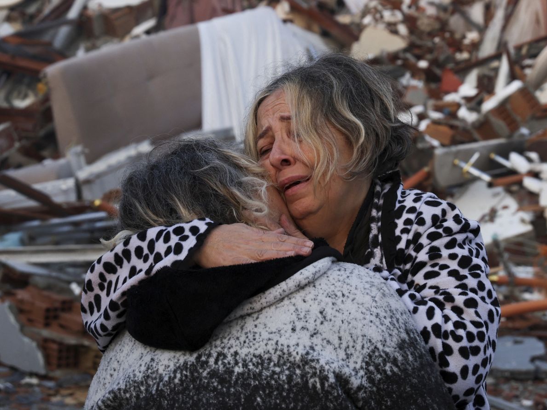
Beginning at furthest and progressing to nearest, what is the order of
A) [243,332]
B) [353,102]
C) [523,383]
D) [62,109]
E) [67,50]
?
[67,50] > [62,109] > [523,383] > [353,102] > [243,332]

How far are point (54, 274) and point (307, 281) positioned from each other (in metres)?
5.63

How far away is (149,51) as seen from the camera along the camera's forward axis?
11.4 m

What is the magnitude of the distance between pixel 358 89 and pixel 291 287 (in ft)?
2.89

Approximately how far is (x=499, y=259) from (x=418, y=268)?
216 inches

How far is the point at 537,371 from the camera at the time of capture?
5.16 meters

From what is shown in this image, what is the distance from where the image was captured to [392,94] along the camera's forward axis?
2021 millimetres

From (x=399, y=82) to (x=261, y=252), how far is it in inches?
477

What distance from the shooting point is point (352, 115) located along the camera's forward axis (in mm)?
1831

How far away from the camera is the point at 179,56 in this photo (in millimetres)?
11581

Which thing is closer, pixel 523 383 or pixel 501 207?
pixel 523 383

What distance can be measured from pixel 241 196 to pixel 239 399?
513mm

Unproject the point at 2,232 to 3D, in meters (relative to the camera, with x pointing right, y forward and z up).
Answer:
(-3.46, 7.83, -0.36)

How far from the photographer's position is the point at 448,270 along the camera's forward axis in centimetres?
154

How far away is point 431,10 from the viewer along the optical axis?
16.1 metres

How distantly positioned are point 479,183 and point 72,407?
5940 millimetres

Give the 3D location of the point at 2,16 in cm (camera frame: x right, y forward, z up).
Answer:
(-735, 1669, 512)

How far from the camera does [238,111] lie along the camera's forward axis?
11.5 metres

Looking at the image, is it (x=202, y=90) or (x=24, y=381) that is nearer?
(x=24, y=381)

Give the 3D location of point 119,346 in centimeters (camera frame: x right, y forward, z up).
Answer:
(-37, 147, -34)

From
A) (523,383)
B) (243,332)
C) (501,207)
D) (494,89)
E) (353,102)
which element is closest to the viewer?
(243,332)

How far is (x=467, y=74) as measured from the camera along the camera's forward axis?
44.3ft

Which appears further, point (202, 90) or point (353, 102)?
point (202, 90)
